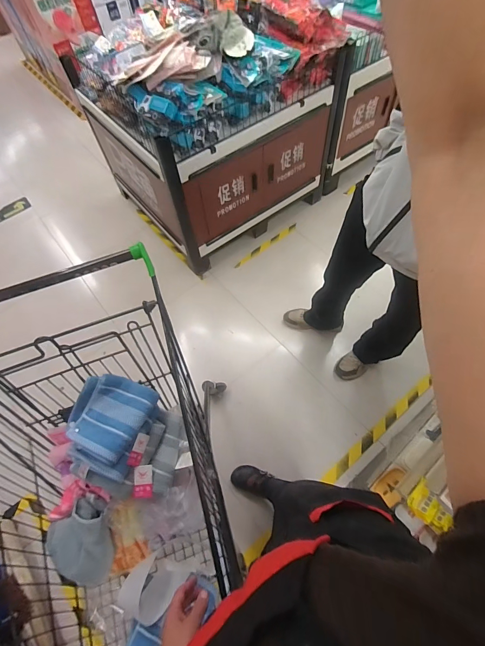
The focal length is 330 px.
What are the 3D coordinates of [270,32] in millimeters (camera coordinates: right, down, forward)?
(123, -1259, 1411)

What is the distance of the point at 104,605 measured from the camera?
798 millimetres

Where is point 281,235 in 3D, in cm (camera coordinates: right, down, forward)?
(23.5, -53.0, 197.6)

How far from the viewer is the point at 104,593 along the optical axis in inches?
31.99

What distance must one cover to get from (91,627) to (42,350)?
656 mm

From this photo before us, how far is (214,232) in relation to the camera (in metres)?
1.69

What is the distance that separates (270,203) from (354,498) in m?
1.57

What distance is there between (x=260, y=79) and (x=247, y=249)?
2.654 feet

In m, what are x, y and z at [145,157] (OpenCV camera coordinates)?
(-0.437, -0.744, 1.466)

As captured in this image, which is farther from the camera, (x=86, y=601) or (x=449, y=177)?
(x=86, y=601)

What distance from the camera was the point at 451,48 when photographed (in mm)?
149

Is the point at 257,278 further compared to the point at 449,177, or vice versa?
the point at 257,278

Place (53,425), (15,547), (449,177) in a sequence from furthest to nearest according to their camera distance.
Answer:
(15,547), (53,425), (449,177)

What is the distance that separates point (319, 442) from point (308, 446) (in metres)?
0.05

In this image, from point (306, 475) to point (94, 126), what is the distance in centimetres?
207.5

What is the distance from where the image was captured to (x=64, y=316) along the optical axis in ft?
6.96

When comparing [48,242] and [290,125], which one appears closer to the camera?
[290,125]

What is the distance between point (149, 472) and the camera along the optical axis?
75.8 centimetres

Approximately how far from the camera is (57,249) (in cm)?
219.1

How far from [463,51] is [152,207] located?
1797 millimetres

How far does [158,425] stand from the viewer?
0.80 metres

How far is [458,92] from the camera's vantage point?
15.3 cm

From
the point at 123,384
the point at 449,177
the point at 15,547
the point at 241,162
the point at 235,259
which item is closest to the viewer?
the point at 449,177
